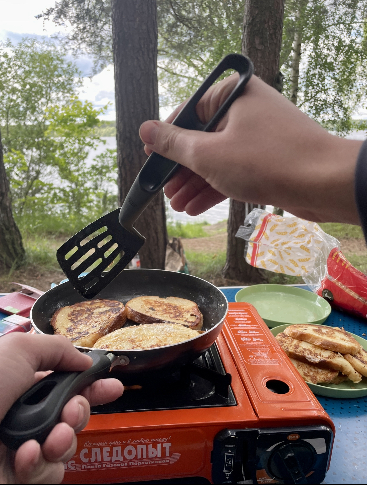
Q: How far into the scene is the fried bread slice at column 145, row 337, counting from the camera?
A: Around 0.465 m.
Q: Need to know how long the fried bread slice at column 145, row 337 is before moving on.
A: I make the fried bread slice at column 145, row 337 about 0.110 m.
